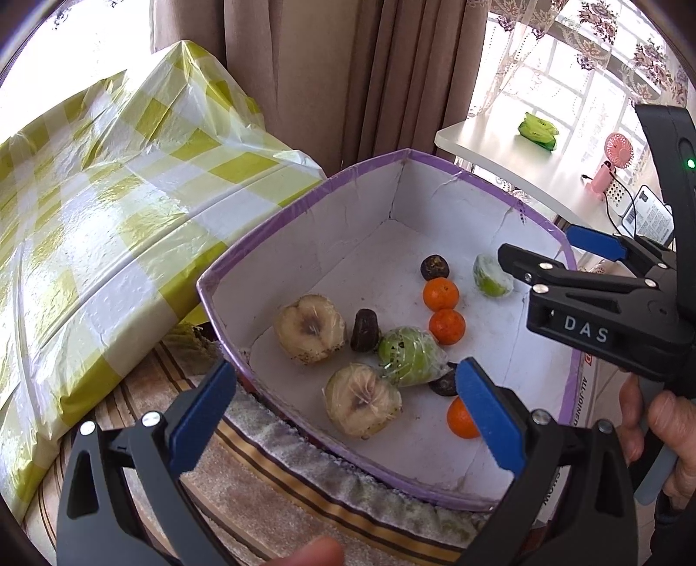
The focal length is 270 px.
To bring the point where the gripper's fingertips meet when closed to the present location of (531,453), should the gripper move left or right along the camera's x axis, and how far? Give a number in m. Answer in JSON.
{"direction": "right", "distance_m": 0.049}

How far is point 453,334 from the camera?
0.813 feet

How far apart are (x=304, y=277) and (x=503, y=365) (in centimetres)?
24.4

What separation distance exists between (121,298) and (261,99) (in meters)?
0.394

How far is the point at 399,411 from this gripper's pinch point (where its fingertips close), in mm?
102

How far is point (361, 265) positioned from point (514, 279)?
0.219 meters

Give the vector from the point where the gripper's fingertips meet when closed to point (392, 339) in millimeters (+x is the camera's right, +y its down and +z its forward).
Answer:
(39, 10, 95)

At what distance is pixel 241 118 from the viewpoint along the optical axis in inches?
9.73

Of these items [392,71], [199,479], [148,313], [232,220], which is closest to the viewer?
[199,479]

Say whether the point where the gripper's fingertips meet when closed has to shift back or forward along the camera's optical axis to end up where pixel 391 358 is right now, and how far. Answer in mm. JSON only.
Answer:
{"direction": "forward", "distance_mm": 86}

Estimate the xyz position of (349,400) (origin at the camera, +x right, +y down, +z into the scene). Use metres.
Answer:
(0.001, 0.089, 0.197)

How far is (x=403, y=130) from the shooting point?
672 mm

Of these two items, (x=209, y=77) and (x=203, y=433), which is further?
(x=209, y=77)

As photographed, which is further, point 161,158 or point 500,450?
point 161,158

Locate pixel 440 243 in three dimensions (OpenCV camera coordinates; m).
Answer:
(0.135, -0.064, 0.372)

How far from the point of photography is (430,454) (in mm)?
198

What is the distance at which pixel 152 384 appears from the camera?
0.425 ft

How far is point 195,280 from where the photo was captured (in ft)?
0.505

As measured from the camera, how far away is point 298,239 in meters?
0.231

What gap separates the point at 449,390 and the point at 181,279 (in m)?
0.230

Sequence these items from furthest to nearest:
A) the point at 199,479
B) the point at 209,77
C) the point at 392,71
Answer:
the point at 392,71
the point at 209,77
the point at 199,479

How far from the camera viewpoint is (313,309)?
0.242 meters

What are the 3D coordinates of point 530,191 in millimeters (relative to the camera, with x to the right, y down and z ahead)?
(267, -139, 307)

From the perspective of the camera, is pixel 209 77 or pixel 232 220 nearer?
pixel 232 220

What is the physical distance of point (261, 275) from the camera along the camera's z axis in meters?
0.208

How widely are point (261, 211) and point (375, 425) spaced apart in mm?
188

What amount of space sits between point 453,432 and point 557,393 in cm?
9.7
